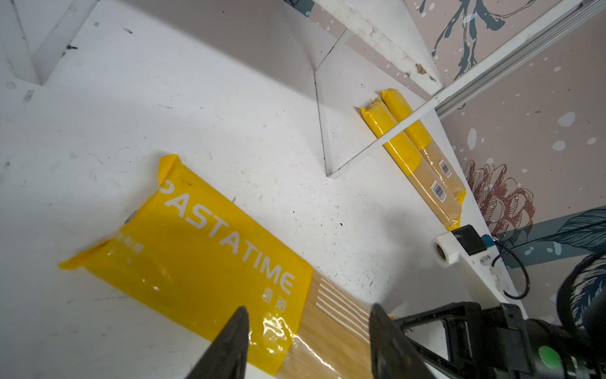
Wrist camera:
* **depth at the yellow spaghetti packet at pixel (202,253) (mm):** 169
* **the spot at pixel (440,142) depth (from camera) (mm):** 643
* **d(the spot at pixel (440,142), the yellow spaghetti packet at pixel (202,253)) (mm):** 688
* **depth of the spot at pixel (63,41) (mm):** 192
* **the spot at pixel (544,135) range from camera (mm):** 573
